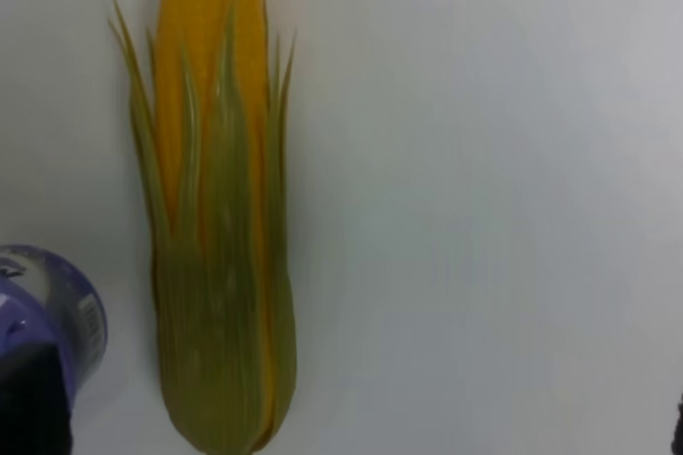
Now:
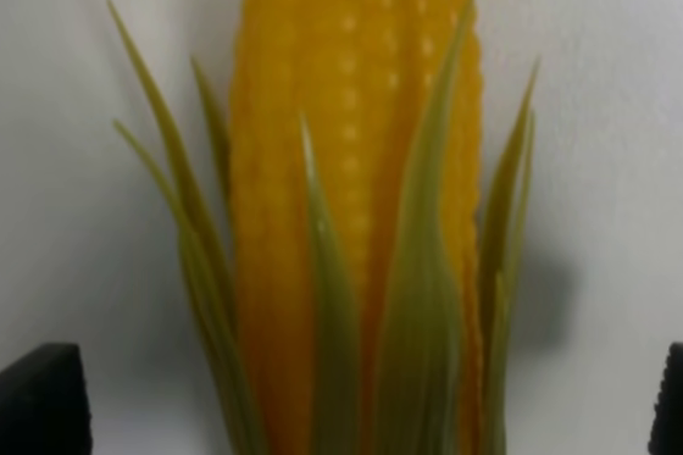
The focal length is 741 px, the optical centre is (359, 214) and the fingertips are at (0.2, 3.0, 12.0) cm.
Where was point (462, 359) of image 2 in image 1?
[252, 158]
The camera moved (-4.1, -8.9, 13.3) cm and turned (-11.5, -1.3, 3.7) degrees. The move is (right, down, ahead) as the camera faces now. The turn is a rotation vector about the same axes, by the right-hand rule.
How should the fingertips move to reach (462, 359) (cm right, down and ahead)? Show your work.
In image 1: (252, 158)
Lens distortion: small
Without the rotation = (252, 158) rotated by (11.5, 1.3, -3.7) degrees = (257, 11)
Shift in y = 11 - 359 = -348 px
Pixels from centre = 11 - 214 = -203 px
Depth = (focal length * move down - pixels from centre * move ahead) / shift = (741 * (-8.9) - (-203) * 13.3) / (-348) = (-6594.9 - (-2699.9)) / (-348) = -3895 / (-348) = 11.2 cm
Right of the camera = (x - centre x) * depth / focal length = (462 - 359) * 11.2 / 741 = 1.6 cm
Down from the camera = (y - centre y) * depth / focal length = (359 - 214) * 11.2 / 741 = 2.2 cm
Offset = (right, down, depth) - fingertips = (1.6, 2.2, 11.2) - (0.2, 3.0, 12.0) = (1.4, -0.8, -0.8) cm
Would closing now pinch that exact spot? maybe
